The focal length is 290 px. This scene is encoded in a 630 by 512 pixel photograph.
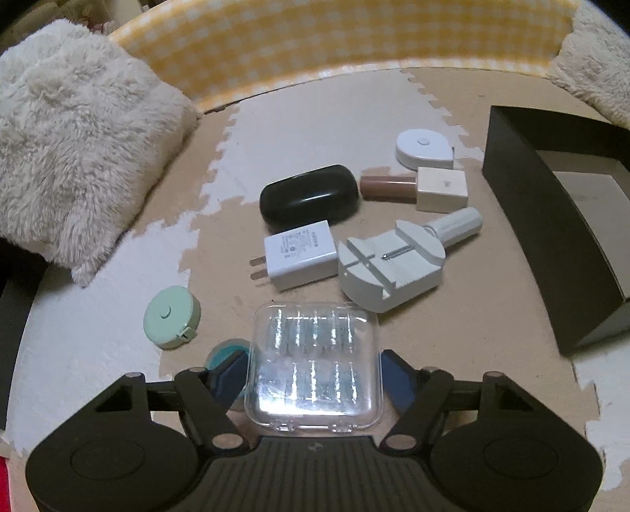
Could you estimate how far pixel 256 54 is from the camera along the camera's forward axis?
0.354m

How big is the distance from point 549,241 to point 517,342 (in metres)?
0.065

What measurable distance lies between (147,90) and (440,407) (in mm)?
454

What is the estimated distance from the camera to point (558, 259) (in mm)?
127

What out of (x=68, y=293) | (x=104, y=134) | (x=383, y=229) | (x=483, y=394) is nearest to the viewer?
(x=483, y=394)

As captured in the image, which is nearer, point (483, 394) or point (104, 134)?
point (483, 394)

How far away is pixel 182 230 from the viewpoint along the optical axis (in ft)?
0.879

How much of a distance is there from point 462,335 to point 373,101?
32.1cm

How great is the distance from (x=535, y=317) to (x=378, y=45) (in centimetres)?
45.5

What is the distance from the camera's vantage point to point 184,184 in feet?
1.033

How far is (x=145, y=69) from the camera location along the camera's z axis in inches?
11.42

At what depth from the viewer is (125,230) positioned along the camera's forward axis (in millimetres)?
296

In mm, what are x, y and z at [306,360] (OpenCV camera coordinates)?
(-4, 36, 142)

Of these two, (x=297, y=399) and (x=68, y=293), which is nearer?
(x=297, y=399)

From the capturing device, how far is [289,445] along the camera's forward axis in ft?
0.199

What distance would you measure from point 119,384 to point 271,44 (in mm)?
486

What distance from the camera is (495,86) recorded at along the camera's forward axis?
30.9cm

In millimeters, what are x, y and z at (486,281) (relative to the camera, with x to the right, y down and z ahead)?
(114, -4, 171)

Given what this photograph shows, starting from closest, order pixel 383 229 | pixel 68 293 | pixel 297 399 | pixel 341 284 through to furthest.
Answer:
pixel 297 399 → pixel 341 284 → pixel 383 229 → pixel 68 293

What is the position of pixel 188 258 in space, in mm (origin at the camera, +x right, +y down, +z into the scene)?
(-112, -26, 245)

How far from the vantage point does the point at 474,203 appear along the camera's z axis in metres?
0.205

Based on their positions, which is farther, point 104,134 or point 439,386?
point 104,134

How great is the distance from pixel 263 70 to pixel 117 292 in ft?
1.343
